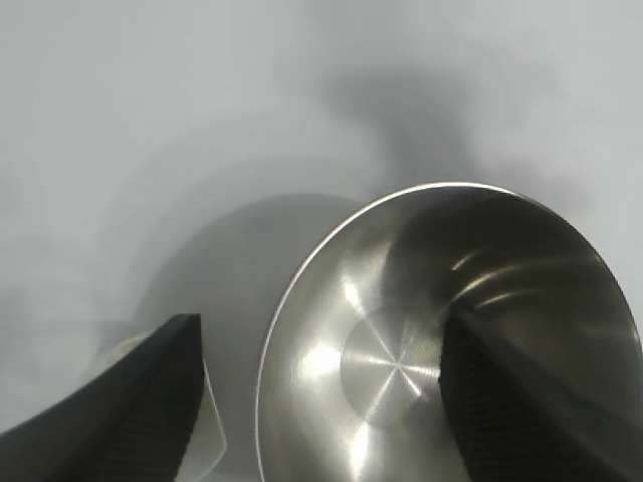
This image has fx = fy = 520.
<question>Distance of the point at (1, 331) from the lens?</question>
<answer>11.4 inches.</answer>
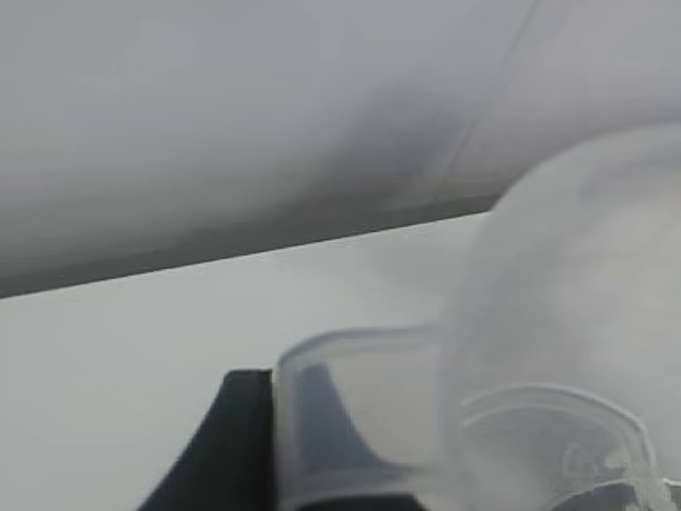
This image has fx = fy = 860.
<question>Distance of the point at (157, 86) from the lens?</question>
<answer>19.1 inches.</answer>
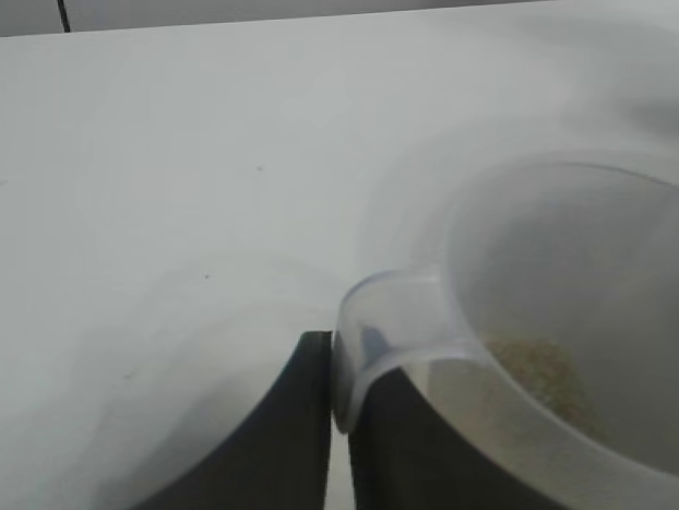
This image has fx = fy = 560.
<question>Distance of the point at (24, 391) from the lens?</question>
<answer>6.4 inches.</answer>
